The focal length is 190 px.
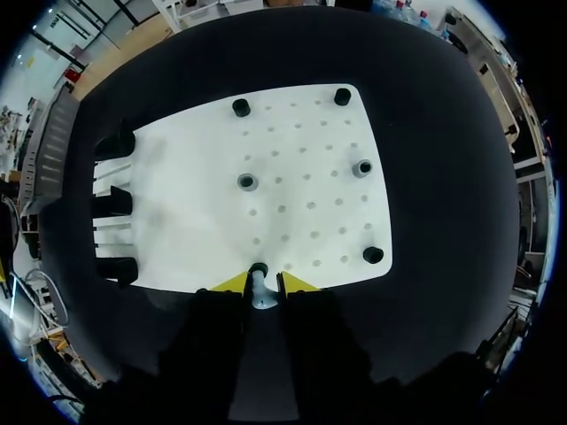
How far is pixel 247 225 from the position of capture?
128mm

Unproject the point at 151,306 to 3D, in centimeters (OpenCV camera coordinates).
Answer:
(-12.1, 10.1, 14.0)

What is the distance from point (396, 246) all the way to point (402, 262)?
1.6 cm

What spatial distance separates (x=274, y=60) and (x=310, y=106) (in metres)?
0.072

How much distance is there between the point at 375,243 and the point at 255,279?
0.087 m

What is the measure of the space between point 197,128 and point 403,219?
0.183 meters

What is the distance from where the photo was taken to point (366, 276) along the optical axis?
0.117m

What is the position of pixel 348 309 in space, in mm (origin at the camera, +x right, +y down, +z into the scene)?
(61, 82, 124)

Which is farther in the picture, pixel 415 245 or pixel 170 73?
pixel 170 73

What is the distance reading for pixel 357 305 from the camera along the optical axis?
123 mm

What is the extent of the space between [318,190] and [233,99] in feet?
0.334

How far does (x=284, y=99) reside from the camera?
0.431 feet

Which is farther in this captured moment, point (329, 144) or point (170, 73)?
point (170, 73)

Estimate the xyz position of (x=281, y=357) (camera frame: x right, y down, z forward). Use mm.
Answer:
(8, 134, 126)

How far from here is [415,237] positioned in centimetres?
12.1

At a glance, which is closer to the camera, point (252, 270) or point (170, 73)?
point (252, 270)

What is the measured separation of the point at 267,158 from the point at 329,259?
82 millimetres

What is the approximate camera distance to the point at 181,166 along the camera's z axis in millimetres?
136

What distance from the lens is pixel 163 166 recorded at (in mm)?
137

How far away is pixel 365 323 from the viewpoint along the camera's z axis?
4.77 inches

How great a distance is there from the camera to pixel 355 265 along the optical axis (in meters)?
0.119
